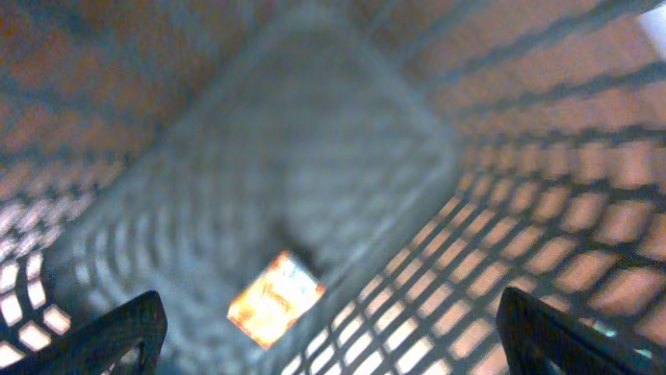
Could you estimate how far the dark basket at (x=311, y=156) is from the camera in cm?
33.2 centimetres.
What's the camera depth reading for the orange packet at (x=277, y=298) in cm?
32.6 centimetres.
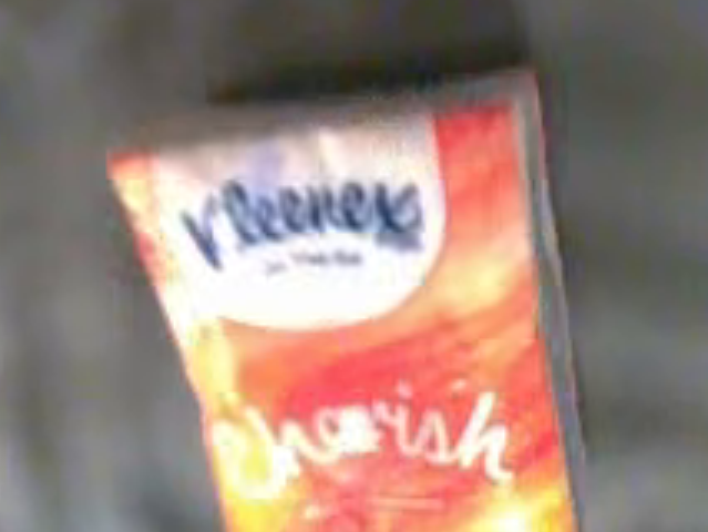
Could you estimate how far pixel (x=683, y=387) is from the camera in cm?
16.2 centimetres.
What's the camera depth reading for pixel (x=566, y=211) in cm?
15.4 centimetres.
